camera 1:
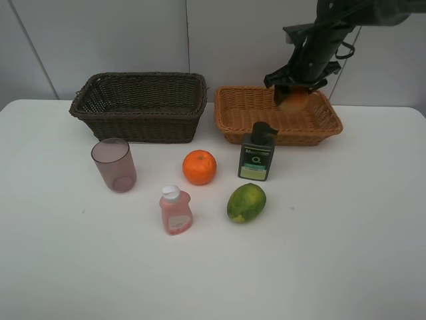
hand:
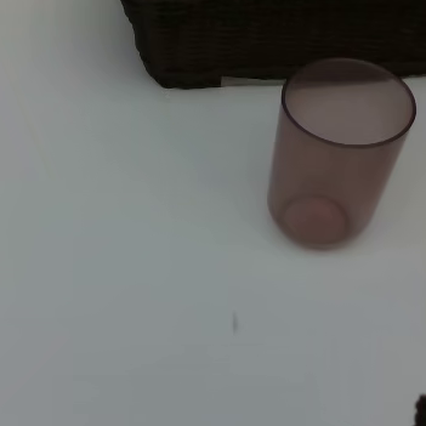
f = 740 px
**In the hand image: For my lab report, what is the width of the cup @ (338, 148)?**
0.066 metres

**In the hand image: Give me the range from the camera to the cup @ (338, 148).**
0.372 metres

